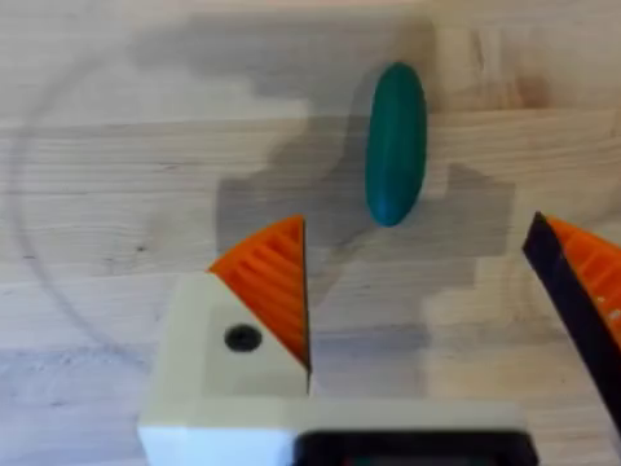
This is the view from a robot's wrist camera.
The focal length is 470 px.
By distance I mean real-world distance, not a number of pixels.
A straight line from the spot at pixel column 277, row 18 to the spot at pixel column 474, row 289 would be 0.186 meters long.
The spot at pixel column 405, row 338 and the spot at pixel column 54, row 244 sit about 0.205 meters from each other.
Seen from the camera, the spot at pixel column 23, row 111 lies at a depth of 0.233 meters.
The distance from the spot at pixel column 441, row 187 to the spot at pixel column 434, row 227 is 0.023 meters.
The depth of the spot at pixel column 434, row 227 is 0.270 meters.
The camera depth at the spot at pixel column 441, row 187 is 0.266 meters.
From the look of it, the spot at pixel column 277, row 18 is 0.235 meters from the camera.
